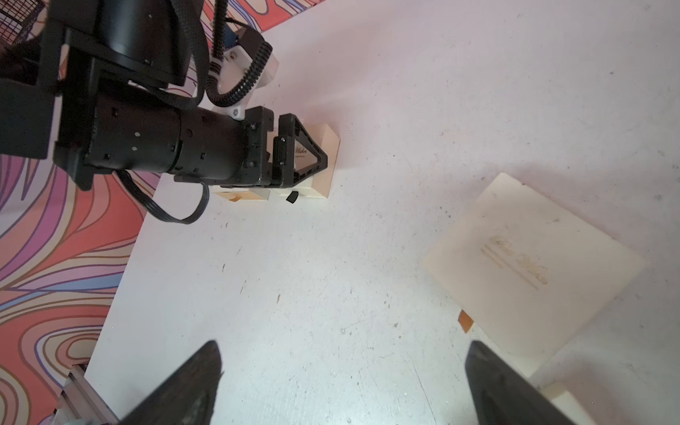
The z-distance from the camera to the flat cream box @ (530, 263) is 17.5 centimeters.
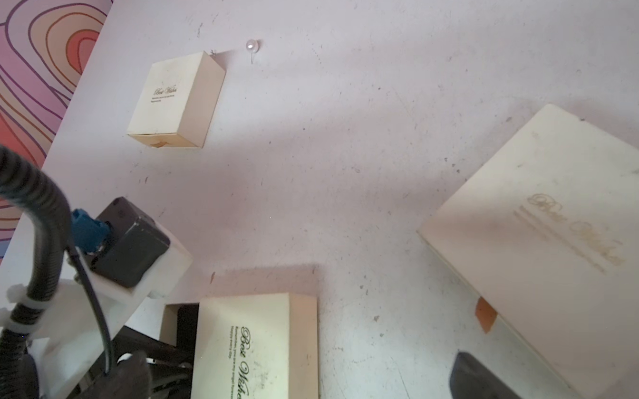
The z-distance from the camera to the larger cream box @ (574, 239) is 15.2 centimeters.
